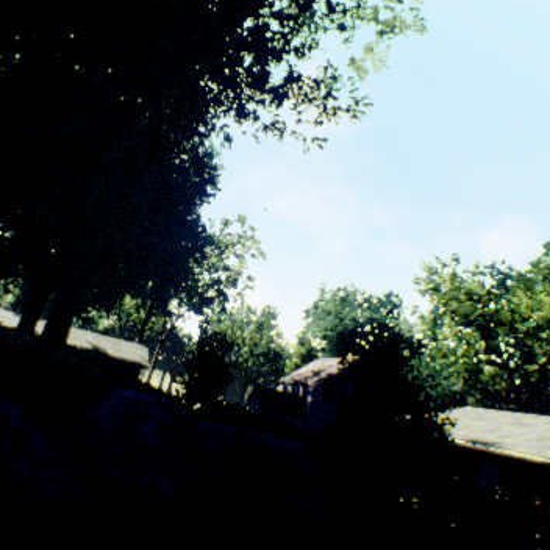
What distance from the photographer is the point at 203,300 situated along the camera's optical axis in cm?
6349

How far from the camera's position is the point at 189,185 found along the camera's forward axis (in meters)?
36.6

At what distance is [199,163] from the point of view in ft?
117

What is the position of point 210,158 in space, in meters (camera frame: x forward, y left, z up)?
(36.84, 5.17, 8.82)

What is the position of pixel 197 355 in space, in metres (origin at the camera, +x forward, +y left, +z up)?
(38.33, 6.25, -6.06)

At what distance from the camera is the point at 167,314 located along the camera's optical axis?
60735 millimetres

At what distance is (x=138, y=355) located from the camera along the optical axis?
162 ft

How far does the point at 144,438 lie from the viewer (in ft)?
38.3

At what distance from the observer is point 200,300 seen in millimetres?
63552

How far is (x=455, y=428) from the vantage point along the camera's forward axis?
28657 mm

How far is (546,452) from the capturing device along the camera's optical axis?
22420mm
